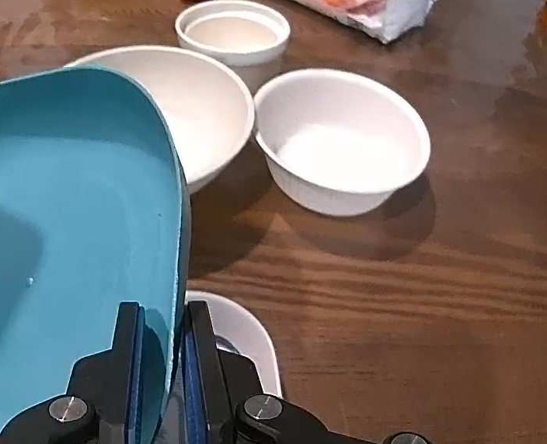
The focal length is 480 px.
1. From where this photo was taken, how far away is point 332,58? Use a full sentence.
Point 332,58 lies at roughly 17 in from the camera.
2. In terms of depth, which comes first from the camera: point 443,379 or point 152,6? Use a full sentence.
Looking at point 443,379 and point 152,6, what sits nearer the lens is point 443,379.
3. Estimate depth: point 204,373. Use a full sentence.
The scene depth at point 204,373 is 4 in.
